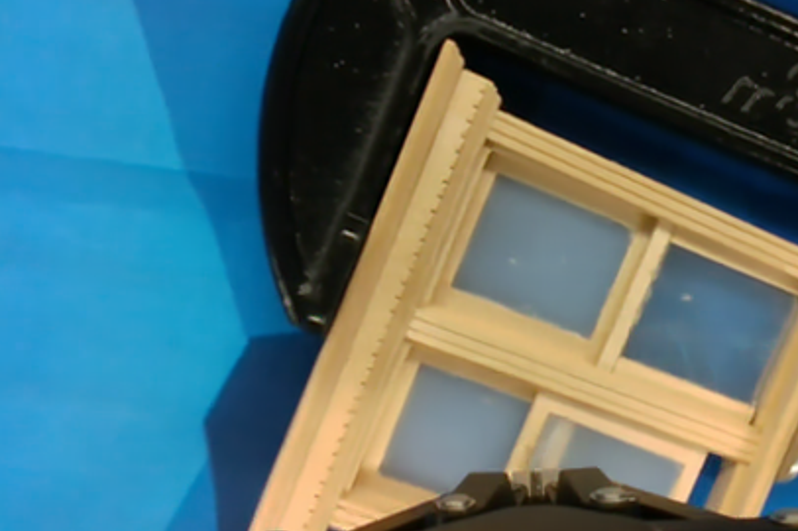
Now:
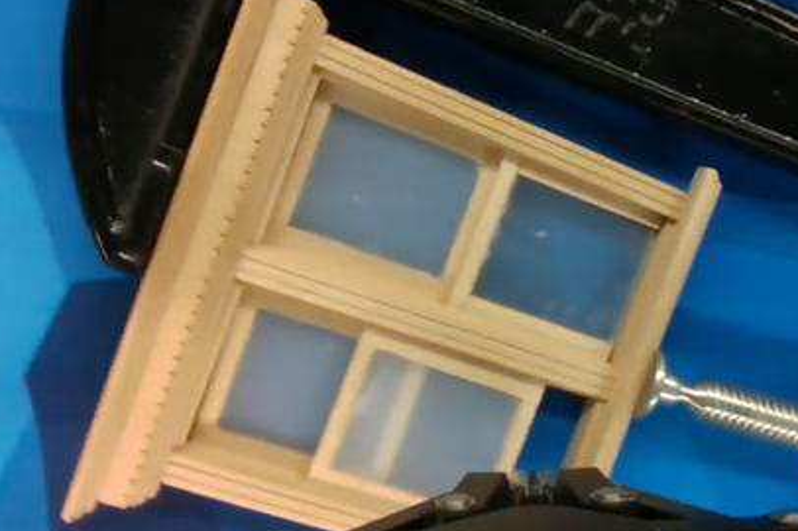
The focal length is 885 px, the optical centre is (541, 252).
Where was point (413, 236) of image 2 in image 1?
[566, 299]
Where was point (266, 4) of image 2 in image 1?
[448, 85]
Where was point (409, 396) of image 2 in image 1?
[558, 450]
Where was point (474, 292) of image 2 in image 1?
[623, 354]
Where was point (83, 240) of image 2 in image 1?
[268, 300]
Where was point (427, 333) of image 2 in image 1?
[579, 393]
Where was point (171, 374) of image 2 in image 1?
[345, 427]
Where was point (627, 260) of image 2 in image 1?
[773, 327]
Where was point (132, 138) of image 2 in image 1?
[320, 207]
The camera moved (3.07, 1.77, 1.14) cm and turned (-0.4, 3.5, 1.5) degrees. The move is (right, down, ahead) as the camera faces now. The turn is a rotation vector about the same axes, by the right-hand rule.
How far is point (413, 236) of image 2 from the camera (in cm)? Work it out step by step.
Match in image 1: (566, 299)
Lens distortion: small
With the camera's turn undone = (566, 299) rotated by (0.4, -3.5, -1.5) degrees = (513, 293)
Parallax in x = 513 - 413 = 100 px
Pixels from centre = 513 - 541 = -28 px
Depth = (focal length * move right - pixels from centre * move ahead) / parallax = (885 * 3.07 - (-28) * 1.14) / 100 = (2716.95 - (-31.92)) / 100 = 2748.87 / 100 = 27.5 cm
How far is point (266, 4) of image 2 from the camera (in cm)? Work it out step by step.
Match in image 1: (448, 85)
Lens distortion: small
With the camera's turn undone = (448, 85) rotated by (0.4, -3.5, -1.5) degrees = (388, 80)
Parallax in x = 388 - 266 = 122 px
Pixels from centre = 388 - 541 = -153 px
Depth = (focal length * move right - pixels from centre * move ahead) / parallax = (885 * 3.07 - (-153) * 1.14) / 122 = (2716.95 - (-174.42)) / 122 = 2891.37 / 122 = 23.7 cm
